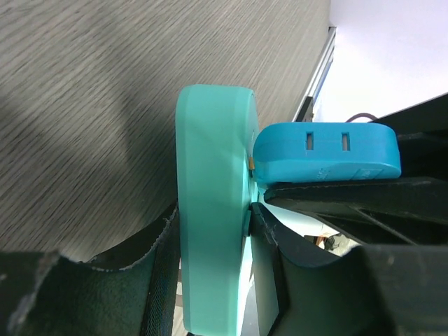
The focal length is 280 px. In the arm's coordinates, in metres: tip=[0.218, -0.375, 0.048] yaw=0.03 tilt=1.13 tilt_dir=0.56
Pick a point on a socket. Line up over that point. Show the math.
Socket: at (213, 175)
Where the gripper would land: (164, 188)
Gap right in the image ~ -0.023 m, after correcting for the viewing angle (in raw pixels, the point is right of the landing spot)
Gap up in the image ~ 0.028 m
Image right, in the arm's axes = (cos(yaw), sin(yaw)) = (cos(0.03), sin(0.03)) = (1.000, 0.030)
Image up, in the arm's axes = (-sin(yaw), cos(yaw)) = (-0.030, 1.000)
Move = gap right * image right + gap up * image up = -0.023 * (1.000, 0.030) + 0.028 * (-0.030, 1.000) = (-0.024, 0.027) m
Goal = tip + move = (0.218, -0.375) + (-0.024, 0.027) = (0.194, -0.348) m
Length of the move = sqrt((-0.024)**2 + 0.027**2) = 0.036 m
Already lined up (within 0.02 m)? 0.036 >= 0.02, so no
